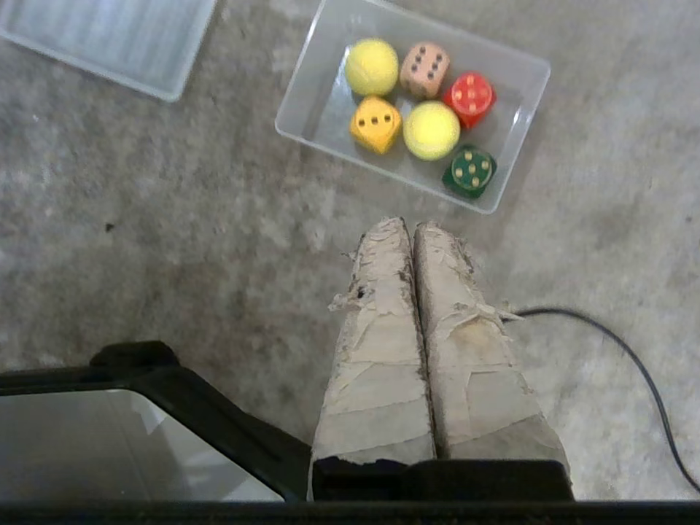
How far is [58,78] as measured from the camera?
63.6 centimetres

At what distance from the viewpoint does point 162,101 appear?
0.620 metres

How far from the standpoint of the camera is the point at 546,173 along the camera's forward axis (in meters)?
0.563

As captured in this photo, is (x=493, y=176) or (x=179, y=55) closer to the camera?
(x=493, y=176)

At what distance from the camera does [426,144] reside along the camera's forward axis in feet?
1.728

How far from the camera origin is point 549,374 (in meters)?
0.566

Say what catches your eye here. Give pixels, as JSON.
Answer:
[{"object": "clear box", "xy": [522, 65]}, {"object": "black cable", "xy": [638, 364]}]

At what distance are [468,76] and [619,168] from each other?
0.717ft

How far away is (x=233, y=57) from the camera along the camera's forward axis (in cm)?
60.7

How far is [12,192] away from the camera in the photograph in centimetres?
64.6

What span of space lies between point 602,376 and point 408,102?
1.353 ft

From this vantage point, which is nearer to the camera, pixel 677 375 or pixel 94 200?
pixel 677 375

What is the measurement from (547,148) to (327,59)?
295 mm

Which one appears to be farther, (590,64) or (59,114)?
(59,114)

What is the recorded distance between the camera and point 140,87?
61.6 cm

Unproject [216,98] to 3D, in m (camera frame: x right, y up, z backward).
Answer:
(-0.171, 0.211, -0.610)

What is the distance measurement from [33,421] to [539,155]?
576 mm

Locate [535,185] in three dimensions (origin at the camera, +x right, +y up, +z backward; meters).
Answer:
(0.227, 0.094, -0.565)
